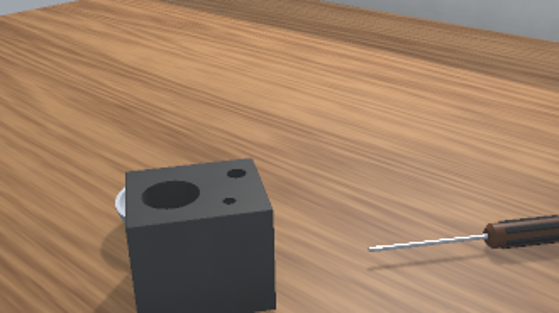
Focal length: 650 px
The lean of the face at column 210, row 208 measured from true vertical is 89 deg.
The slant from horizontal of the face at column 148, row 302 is 90 deg.
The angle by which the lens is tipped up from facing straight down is 64 deg.
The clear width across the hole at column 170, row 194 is 1.3 in.
